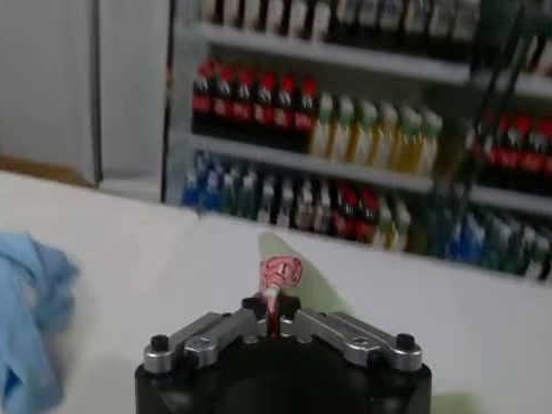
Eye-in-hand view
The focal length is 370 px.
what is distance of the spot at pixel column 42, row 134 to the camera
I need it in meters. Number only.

2.05

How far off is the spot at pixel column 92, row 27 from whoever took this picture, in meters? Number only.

1.78

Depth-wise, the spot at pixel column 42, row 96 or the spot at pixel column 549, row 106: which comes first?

spot at pixel column 549, row 106

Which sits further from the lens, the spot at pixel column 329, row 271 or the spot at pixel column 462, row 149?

spot at pixel column 462, row 149

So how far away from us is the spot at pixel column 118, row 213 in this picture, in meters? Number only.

0.59

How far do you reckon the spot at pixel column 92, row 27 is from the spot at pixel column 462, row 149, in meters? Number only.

1.75

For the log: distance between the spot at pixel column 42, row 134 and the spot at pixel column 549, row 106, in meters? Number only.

2.46

